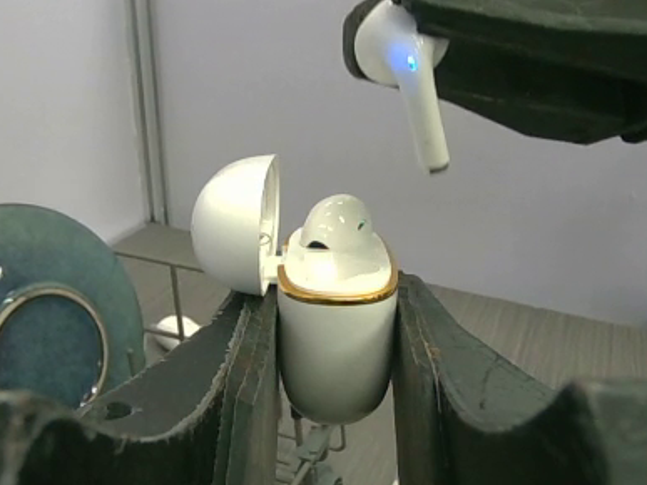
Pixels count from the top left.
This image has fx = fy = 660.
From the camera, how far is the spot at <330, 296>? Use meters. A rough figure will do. Roughly 0.11 meters.
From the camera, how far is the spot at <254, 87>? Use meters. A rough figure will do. Roughly 0.87 meters.
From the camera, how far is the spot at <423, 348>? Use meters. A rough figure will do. Roughly 0.10 meters.
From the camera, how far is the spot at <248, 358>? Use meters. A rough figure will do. Roughly 0.09 meters.
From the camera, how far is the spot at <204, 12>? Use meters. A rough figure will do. Roughly 0.86 meters.
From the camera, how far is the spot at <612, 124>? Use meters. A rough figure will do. Roughly 0.16 meters.
